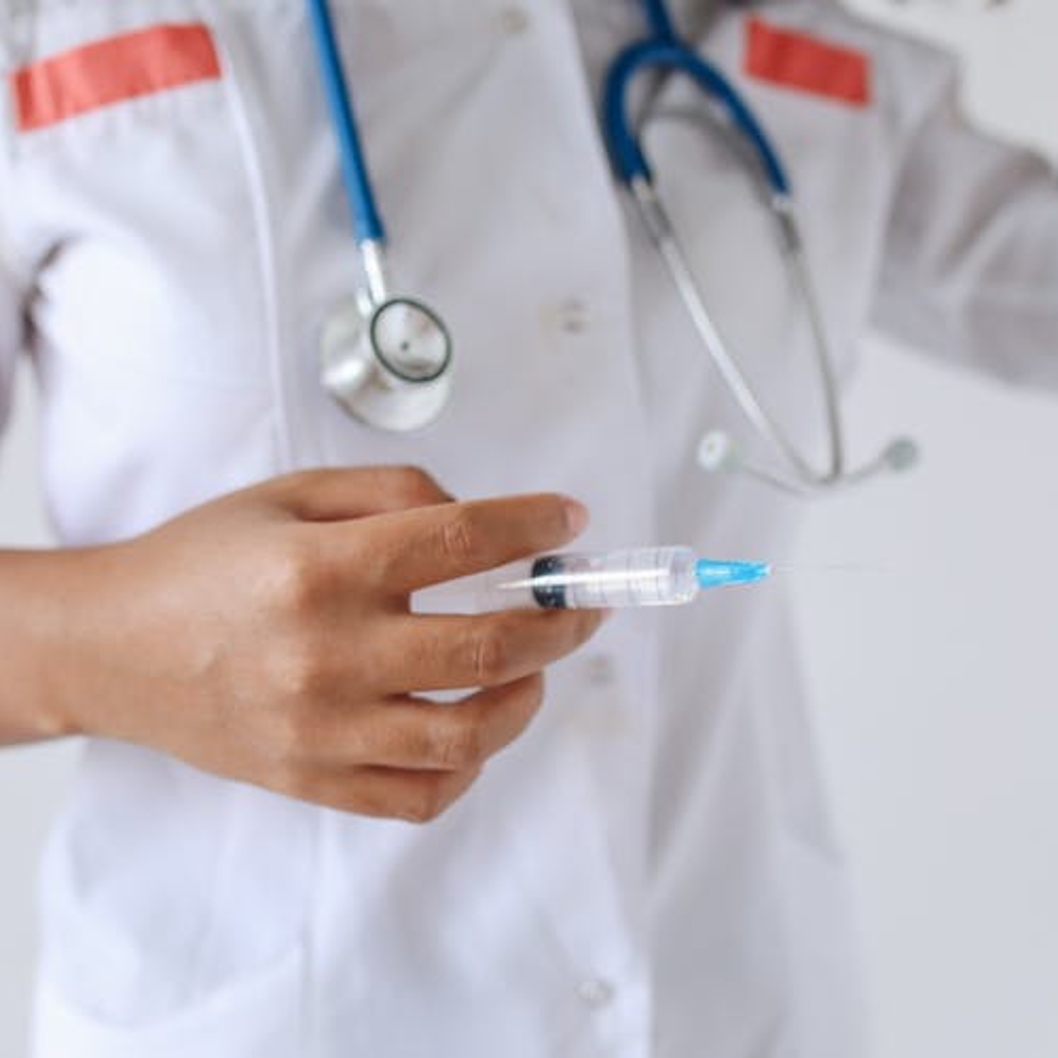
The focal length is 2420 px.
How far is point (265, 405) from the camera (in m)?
0.758
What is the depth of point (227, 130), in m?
0.770
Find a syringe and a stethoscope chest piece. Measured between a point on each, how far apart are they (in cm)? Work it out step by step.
Syringe: at (589, 582), depth ~ 67.8 cm
Stethoscope chest piece: at (388, 362), depth ~ 72.3 cm
Offset across the image ~ 8.7 cm
Depth offset = 72.3 - 67.8 = 4.5 cm
Straight-line distance = sqrt(offset across the image**2 + depth offset**2) = sqrt(8.7**2 + 4.5**2) = 9.8 cm
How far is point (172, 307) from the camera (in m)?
0.756
